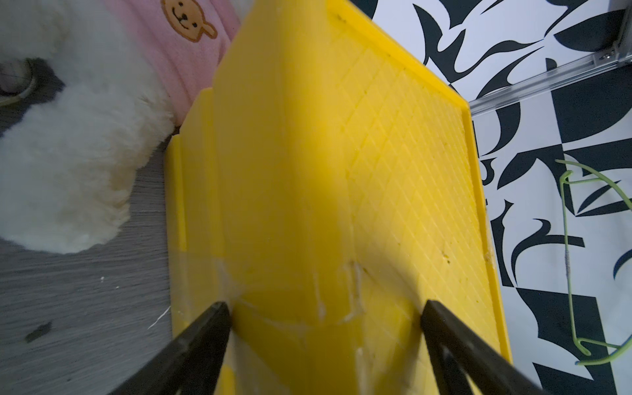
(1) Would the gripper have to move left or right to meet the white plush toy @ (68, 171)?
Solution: Left, as far as I can tell.
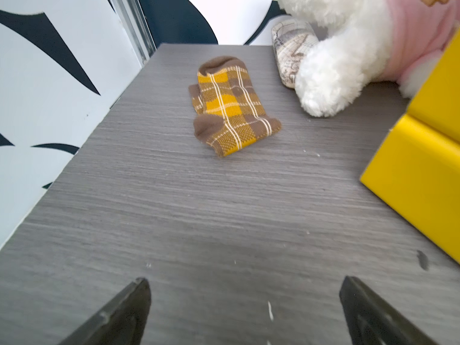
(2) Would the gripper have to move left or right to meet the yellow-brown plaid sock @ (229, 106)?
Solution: Left, as far as I can tell.
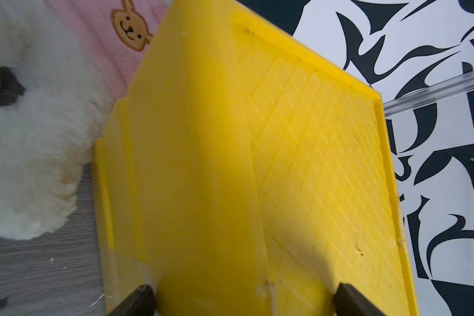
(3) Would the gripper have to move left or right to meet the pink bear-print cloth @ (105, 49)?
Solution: Left, as far as I can tell.
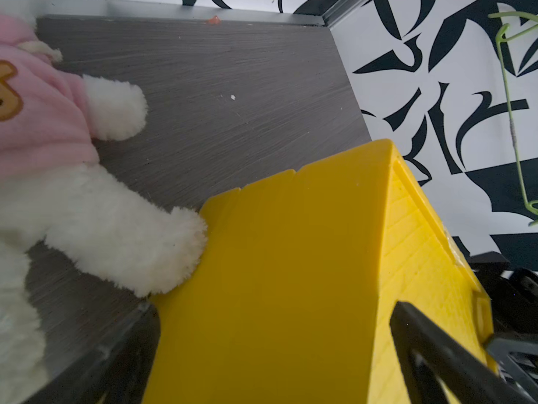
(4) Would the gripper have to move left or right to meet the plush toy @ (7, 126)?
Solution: Left, as far as I can tell.
